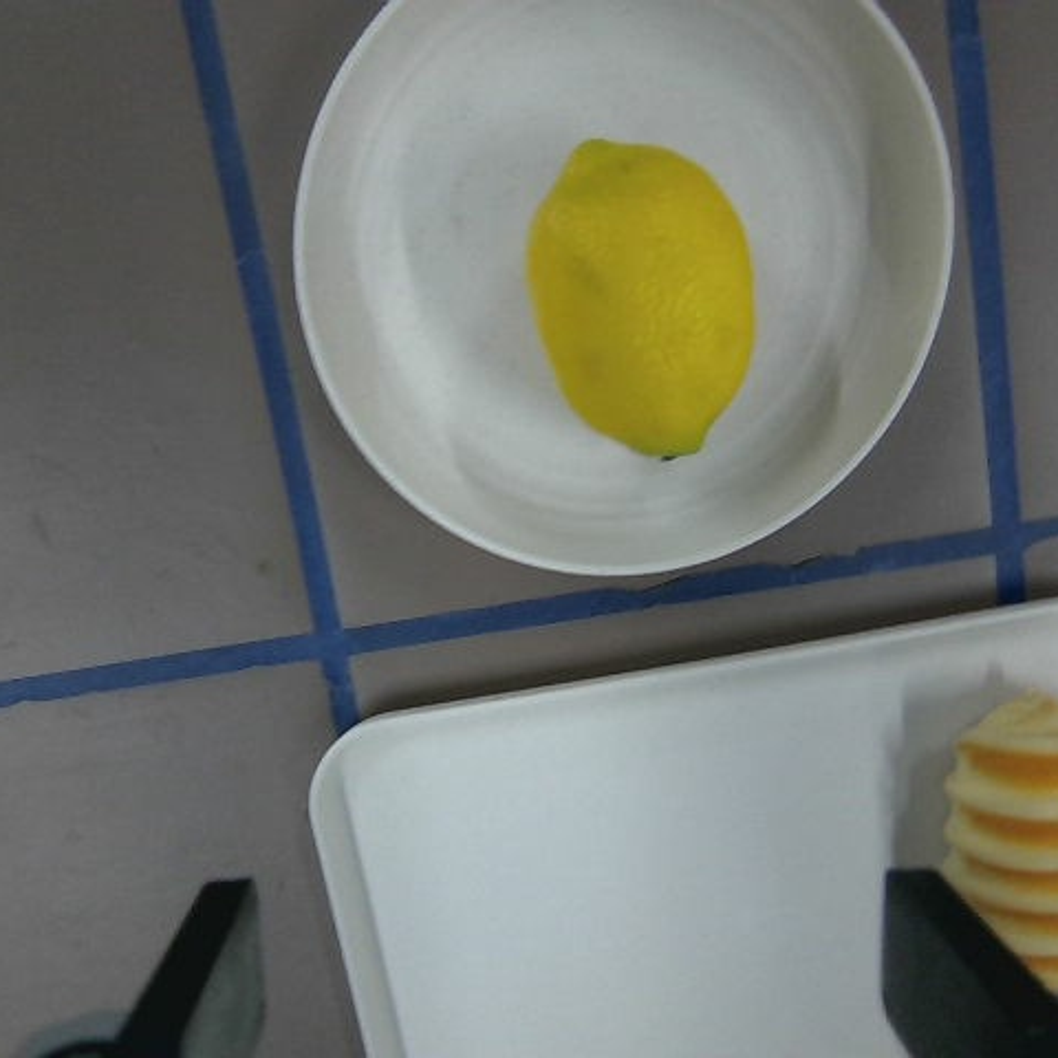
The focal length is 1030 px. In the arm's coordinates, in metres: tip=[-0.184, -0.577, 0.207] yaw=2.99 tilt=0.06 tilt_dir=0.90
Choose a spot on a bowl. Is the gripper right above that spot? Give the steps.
Bowl: at (457, 109)
Spot straight below the gripper: (540, 600)
Gap right in the image ≈ -0.025 m
Gap up in the image ≈ 0.162 m
Image right, in the arm's axes = (cos(yaw), sin(yaw)) = (cos(2.99), sin(2.99)) = (-0.989, 0.151)
Image up, in the arm's axes = (-sin(yaw), cos(yaw)) = (-0.151, -0.989)
Move = gap right · image right + gap up · image up = -0.025 · (-0.989, 0.151) + 0.162 · (-0.151, -0.989) = (0.000, -0.164) m
New position = tip + move = (-0.184, -0.577) + (0.000, -0.164) = (-0.184, -0.741) m
Distance to move = √(0.000² + (-0.164)²) = 0.164 m
Lined up (within 0.02 m)? 0.164 ≥ 0.02, so no
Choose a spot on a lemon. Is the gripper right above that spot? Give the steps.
Lemon: at (640, 252)
Spot straight below the gripper: (540, 600)
Gap right in the image ≈ 0.026 m
Gap up in the image ≈ 0.111 m
Image right, in the arm's axes = (cos(yaw), sin(yaw)) = (cos(2.99), sin(2.99)) = (-0.989, 0.151)
Image up, in the arm's axes = (-sin(yaw), cos(yaw)) = (-0.151, -0.989)
Move = gap right · image right + gap up · image up = 0.026 · (-0.989, 0.151) + 0.111 · (-0.151, -0.989) = (-0.042, -0.106) m
New position = tip + move = (-0.184, -0.577) + (-0.042, -0.106) = (-0.226, -0.683) m
Distance to move = √((-0.042)² + (-0.106)²) = 0.114 m
Lined up (within 0.02 m)? 0.114 ≥ 0.02, so no
